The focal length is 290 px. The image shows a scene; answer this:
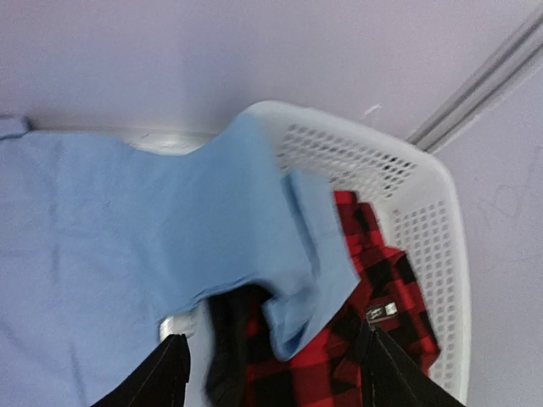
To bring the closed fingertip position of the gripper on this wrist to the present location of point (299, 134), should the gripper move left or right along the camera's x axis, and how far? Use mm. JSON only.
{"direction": "right", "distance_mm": 34}

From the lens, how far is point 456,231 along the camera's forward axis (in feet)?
0.91

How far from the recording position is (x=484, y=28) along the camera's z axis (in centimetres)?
21.0

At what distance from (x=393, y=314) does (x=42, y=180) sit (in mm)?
433

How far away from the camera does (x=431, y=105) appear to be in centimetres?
33.3

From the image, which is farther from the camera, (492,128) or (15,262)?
(492,128)

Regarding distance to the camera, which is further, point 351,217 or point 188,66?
point 351,217

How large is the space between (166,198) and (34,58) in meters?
0.22

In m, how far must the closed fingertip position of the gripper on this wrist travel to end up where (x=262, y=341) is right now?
0.13

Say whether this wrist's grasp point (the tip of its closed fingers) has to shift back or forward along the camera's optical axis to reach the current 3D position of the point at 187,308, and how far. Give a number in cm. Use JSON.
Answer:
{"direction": "forward", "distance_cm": 17.2}

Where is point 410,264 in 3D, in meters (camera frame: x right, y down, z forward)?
(0.173, 0.075, 0.314)

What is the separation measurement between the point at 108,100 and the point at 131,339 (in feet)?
0.88

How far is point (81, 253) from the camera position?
26.7 centimetres

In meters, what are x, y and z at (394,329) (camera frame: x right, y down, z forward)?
(0.139, 0.137, 0.271)

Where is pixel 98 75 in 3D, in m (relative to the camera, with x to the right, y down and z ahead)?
(-0.179, -0.136, 0.262)

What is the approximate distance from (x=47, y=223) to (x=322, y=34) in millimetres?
352

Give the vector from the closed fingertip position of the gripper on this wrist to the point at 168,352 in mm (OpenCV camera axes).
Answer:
(-30, -7, -18)

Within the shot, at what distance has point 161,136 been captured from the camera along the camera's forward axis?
1.149 feet

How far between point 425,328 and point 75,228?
397 millimetres

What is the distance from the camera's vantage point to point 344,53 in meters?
0.26

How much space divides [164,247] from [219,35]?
0.22 meters

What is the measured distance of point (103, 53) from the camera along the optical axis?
0.24m

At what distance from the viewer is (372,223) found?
0.34 metres

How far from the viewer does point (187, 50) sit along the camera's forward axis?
0.25 metres

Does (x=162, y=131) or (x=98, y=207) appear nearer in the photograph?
(x=98, y=207)
